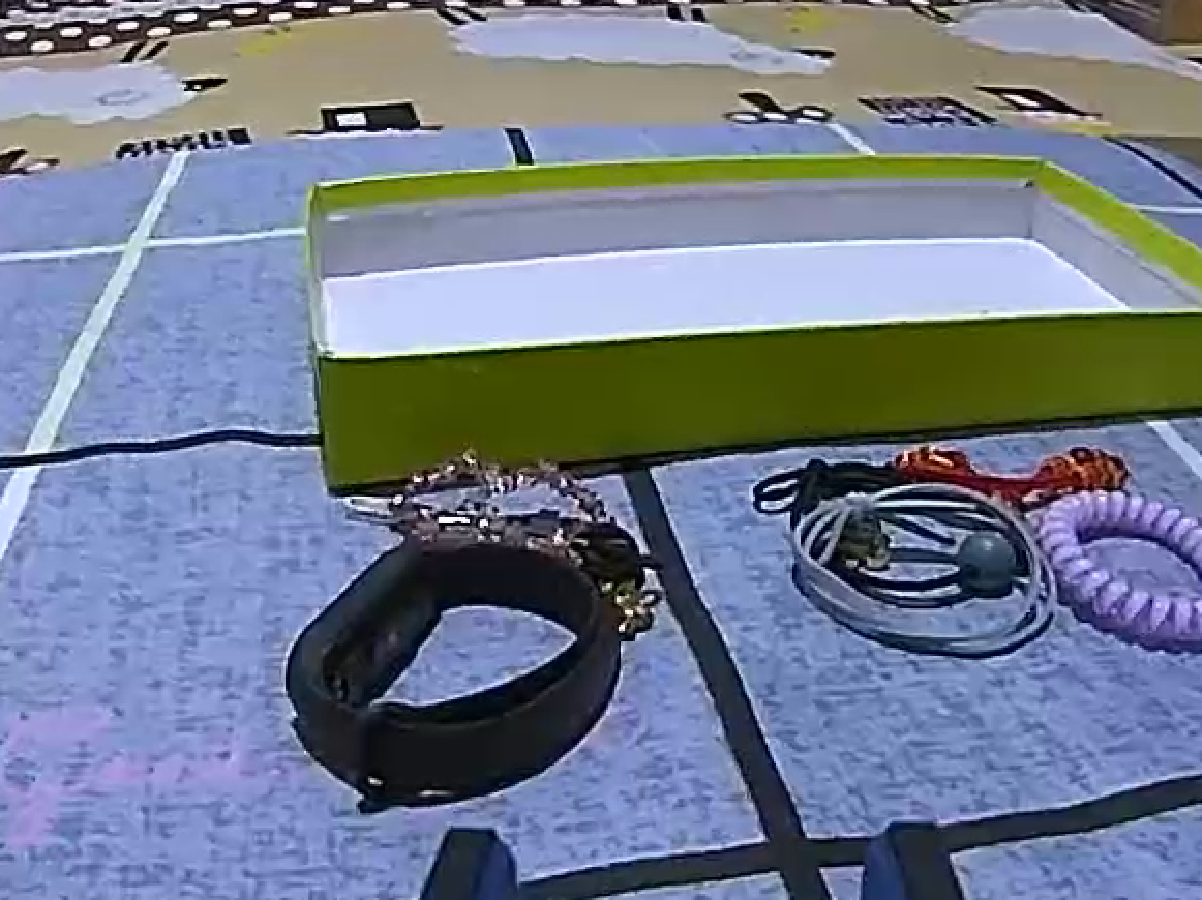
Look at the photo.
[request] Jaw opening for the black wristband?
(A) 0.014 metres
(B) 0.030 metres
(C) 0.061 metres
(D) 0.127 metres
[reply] (C) 0.061 metres
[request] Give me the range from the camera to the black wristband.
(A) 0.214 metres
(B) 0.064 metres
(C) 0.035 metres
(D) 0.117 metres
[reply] (A) 0.214 metres
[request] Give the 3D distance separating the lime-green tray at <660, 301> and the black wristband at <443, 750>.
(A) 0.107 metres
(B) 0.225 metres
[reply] (B) 0.225 metres
